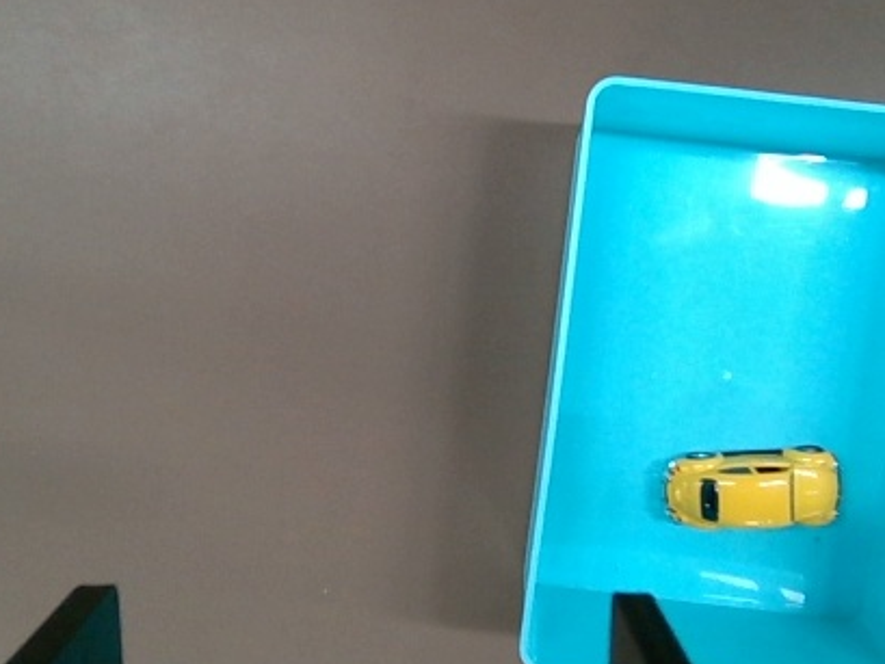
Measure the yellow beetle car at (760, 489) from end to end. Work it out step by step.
Real size ≈ 10.2 cm
Edges: (666, 495), (839, 485)
Apparent size = √((839 − 666)² + (495 − 485)²) = 173 px
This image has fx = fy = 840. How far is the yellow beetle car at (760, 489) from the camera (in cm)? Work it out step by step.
Depth = focal length × real size / apparent size = 840 × 10.2 / 173 = 49.5 cm
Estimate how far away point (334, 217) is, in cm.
52.4
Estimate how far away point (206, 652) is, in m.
0.552
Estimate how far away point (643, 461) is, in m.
0.531
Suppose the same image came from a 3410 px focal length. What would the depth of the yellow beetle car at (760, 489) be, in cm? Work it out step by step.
Depth = focal length × real size / apparent size = 3410 × 10.2 / 173 = 201.1 cm
